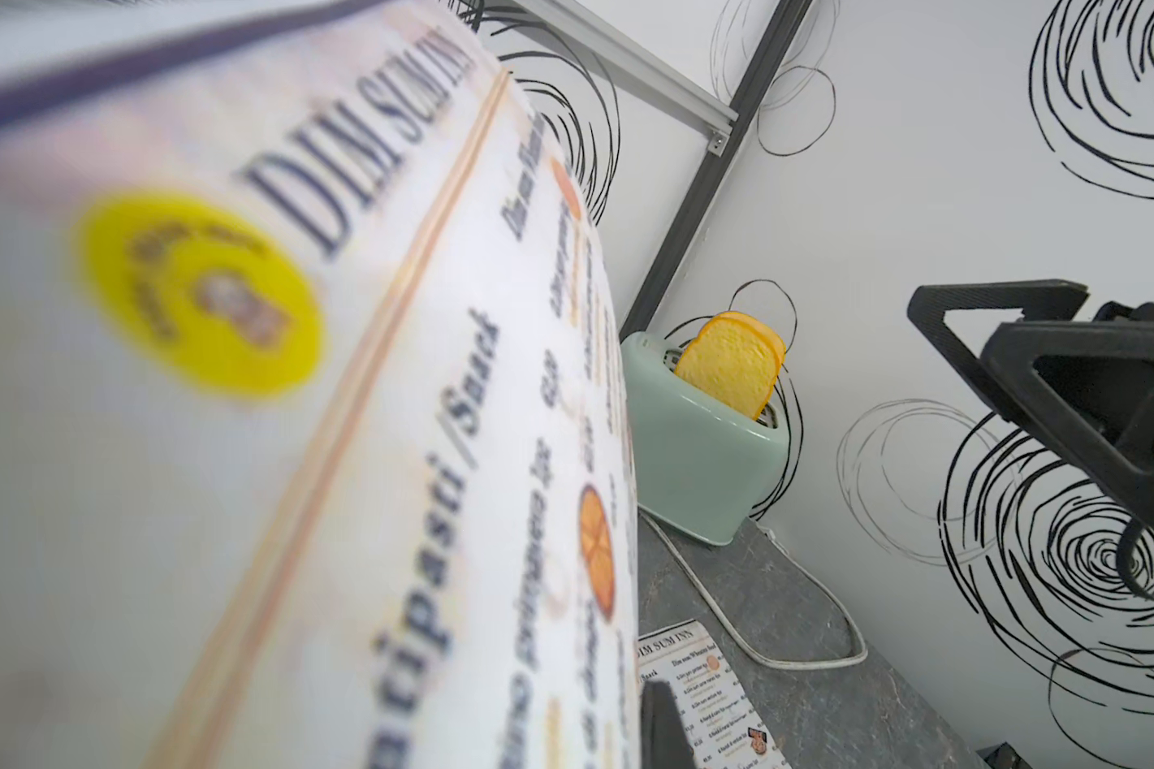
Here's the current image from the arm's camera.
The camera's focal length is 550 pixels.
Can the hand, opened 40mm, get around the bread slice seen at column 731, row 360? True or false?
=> false
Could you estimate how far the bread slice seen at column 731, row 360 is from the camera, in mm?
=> 611
